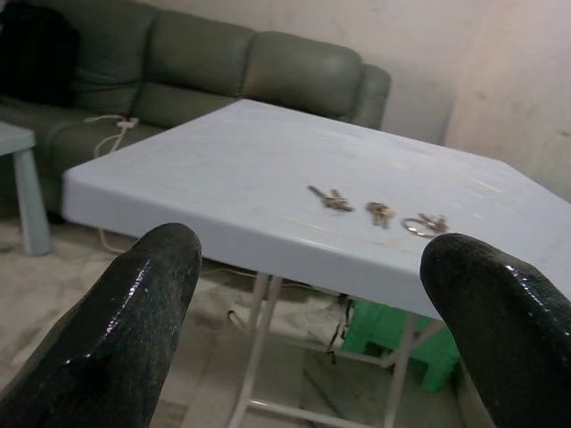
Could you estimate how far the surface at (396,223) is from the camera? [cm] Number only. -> 41.7
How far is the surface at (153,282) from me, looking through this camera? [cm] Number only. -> 7.0
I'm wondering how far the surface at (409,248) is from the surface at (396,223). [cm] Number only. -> 5.9
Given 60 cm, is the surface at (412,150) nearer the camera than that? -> No
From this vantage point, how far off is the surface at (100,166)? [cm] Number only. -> 36.9
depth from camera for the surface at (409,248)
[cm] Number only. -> 36.3
